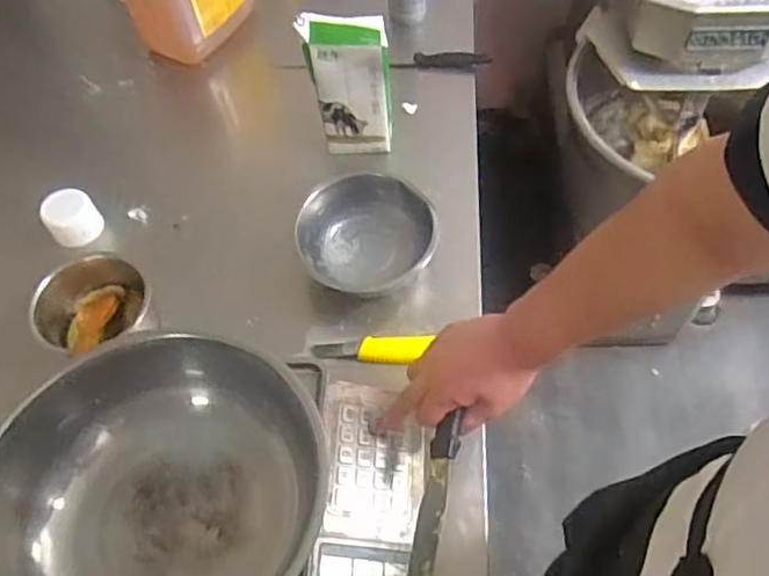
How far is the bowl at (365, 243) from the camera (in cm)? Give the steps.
Edges: (294, 235), (436, 235)
Actual span ~ 18.3 cm
Apparent span = 436 - 294 = 142 px
Focal length ~ 690 px
Depth = focal length * actual span / apparent span = 690 * 18.3 / 142 = 88.9 cm
